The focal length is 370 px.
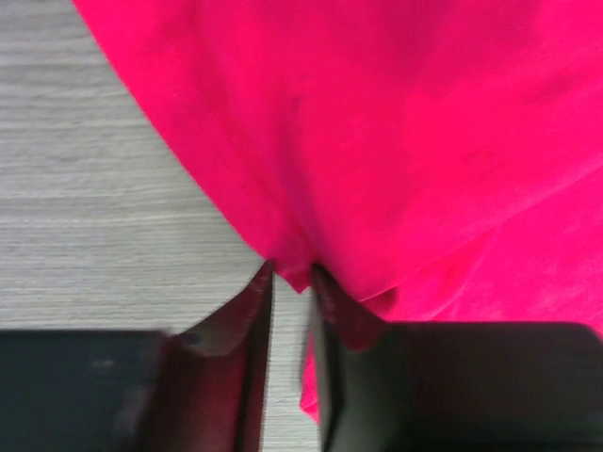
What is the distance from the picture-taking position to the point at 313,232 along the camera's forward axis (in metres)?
0.123

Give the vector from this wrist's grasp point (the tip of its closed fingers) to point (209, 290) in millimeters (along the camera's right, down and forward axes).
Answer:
(-36, 8, 8)

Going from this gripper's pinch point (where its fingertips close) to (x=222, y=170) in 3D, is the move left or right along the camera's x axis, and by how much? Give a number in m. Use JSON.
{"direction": "left", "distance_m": 0.024}

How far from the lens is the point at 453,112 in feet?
0.338

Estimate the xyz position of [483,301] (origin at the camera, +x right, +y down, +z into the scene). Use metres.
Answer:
(0.074, 0.030, 0.151)

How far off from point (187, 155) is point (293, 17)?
2.17 inches

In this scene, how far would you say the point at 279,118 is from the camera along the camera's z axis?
0.111 m

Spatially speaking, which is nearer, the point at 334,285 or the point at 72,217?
the point at 334,285

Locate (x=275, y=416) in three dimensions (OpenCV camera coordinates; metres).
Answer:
(-0.014, 0.101, 0.197)

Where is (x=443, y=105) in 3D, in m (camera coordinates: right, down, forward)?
(0.039, -0.034, 0.103)

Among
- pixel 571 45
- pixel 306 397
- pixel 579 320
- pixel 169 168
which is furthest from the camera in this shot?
pixel 306 397

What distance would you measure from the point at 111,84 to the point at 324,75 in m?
0.069

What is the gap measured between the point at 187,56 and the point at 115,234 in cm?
7.5

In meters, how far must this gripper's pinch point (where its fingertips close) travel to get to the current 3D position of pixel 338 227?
0.040

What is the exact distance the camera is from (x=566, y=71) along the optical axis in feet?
0.319

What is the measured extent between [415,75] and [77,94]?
0.107 meters

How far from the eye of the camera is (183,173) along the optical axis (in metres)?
0.133

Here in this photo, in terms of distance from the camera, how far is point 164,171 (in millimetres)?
133

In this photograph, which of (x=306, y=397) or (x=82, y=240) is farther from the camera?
(x=306, y=397)

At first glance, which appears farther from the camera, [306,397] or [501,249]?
[306,397]

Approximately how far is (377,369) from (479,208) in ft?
0.269

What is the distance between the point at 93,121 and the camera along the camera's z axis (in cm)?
12.4

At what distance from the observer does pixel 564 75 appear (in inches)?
3.83

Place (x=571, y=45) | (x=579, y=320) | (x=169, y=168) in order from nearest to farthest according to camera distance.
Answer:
(x=571, y=45) → (x=169, y=168) → (x=579, y=320)

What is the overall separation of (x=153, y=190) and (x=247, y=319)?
0.239ft

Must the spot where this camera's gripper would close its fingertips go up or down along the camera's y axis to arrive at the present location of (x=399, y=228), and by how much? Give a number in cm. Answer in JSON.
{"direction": "up", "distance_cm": 1.8}

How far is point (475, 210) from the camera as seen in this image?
0.355 ft
